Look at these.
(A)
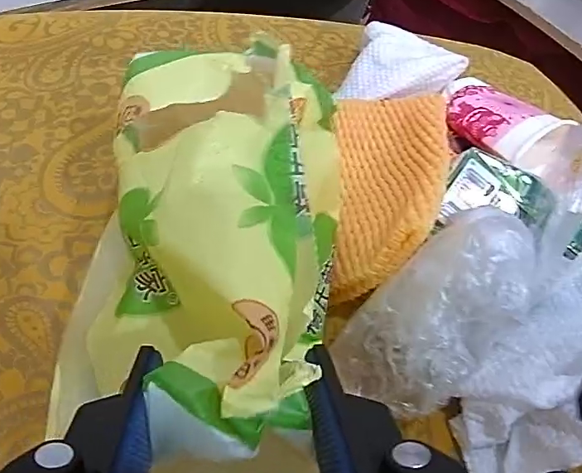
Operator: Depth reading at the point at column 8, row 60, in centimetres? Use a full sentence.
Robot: The depth of the point at column 8, row 60 is 27.3 cm.
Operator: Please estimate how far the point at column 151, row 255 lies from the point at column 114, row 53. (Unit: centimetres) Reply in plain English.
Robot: Straight-line distance, the point at column 151, row 255 to the point at column 114, row 53: 23.3 cm.
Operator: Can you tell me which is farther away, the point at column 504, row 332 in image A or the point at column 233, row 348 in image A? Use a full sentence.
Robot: Between the point at column 504, row 332 in image A and the point at column 233, row 348 in image A, the object deeper in the scene is the point at column 504, row 332 in image A.
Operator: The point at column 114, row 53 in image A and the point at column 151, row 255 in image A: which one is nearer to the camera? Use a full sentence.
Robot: Of the point at column 114, row 53 in image A and the point at column 151, row 255 in image A, the camera is closer to the point at column 151, row 255 in image A.
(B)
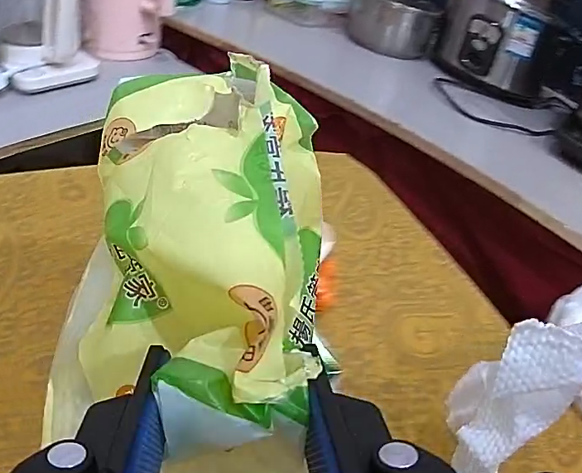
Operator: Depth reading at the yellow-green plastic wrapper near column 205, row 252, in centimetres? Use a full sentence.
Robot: In camera coordinates, the yellow-green plastic wrapper near column 205, row 252 has a depth of 11.0 cm.
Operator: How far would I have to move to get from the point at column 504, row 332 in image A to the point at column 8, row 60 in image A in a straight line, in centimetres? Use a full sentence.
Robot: The point at column 504, row 332 in image A and the point at column 8, row 60 in image A are 31.0 cm apart.
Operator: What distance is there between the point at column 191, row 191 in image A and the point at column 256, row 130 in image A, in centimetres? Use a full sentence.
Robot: The segment joining the point at column 191, row 191 in image A and the point at column 256, row 130 in image A has a length of 3.0 cm.
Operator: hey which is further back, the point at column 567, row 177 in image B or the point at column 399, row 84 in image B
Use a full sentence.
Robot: Checking the point at column 567, row 177 in image B against the point at column 399, row 84 in image B, the farther from the camera turns out to be the point at column 399, row 84 in image B.
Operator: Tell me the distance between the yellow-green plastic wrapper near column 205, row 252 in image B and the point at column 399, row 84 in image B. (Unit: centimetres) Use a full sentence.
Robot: The straight-line distance between the yellow-green plastic wrapper near column 205, row 252 in image B and the point at column 399, row 84 in image B is 76.9 cm.
